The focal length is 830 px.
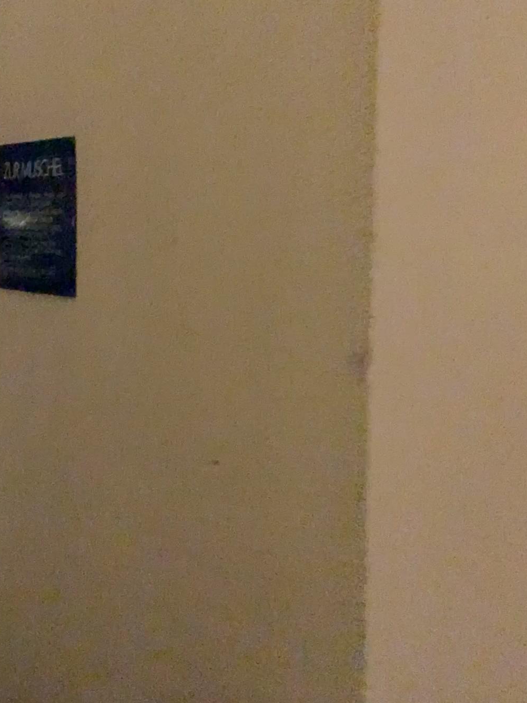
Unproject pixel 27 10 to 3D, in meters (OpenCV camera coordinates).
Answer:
(-0.44, -0.63, 1.48)

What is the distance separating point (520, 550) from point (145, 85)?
91 cm

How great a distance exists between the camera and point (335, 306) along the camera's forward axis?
40.9 inches

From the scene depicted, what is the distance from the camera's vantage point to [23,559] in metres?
1.66

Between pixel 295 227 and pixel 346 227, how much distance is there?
84 mm

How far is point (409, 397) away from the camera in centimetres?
107

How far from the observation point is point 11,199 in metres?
1.57

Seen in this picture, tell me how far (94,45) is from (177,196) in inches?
13.2

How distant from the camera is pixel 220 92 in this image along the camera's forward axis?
115 centimetres

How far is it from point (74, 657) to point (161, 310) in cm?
71

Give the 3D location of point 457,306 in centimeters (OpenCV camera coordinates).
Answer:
(26, -6, 111)

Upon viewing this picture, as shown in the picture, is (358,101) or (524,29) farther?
(524,29)

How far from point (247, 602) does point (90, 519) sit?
0.39 meters

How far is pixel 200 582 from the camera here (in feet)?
4.20

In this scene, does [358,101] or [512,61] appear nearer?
[358,101]

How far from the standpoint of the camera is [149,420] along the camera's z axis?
4.35 ft

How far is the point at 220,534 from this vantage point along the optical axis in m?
1.24

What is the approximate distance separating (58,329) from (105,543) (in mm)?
384

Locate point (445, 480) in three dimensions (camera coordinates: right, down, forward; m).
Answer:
(0.24, 0.17, 1.14)

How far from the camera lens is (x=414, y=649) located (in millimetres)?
1142
